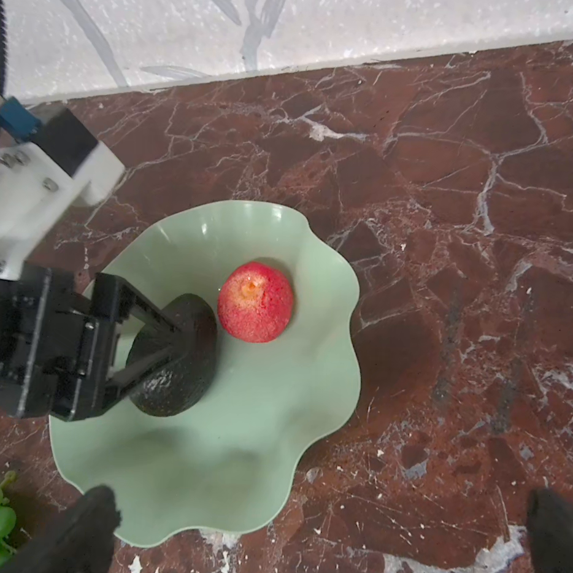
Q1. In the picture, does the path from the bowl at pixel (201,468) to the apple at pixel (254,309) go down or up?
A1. up

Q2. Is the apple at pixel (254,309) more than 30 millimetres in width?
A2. Yes.

